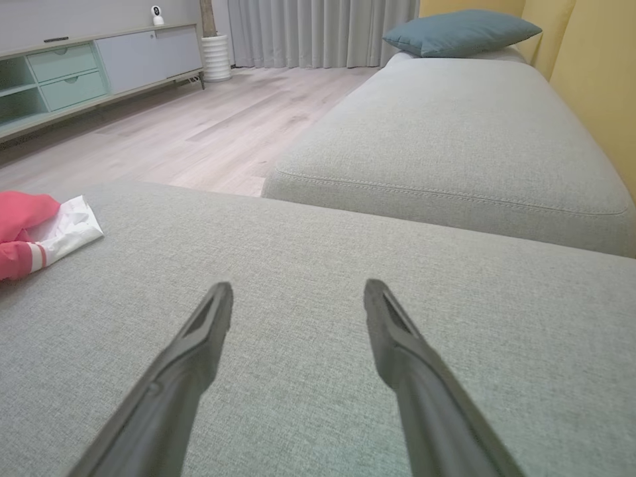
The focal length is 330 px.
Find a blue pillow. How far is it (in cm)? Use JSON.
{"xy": [458, 31], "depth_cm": 122.4}
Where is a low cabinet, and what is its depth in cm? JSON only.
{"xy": [34, 80], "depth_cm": 168.9}
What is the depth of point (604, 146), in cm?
57.6
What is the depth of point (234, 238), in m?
0.317
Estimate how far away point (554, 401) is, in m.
0.164
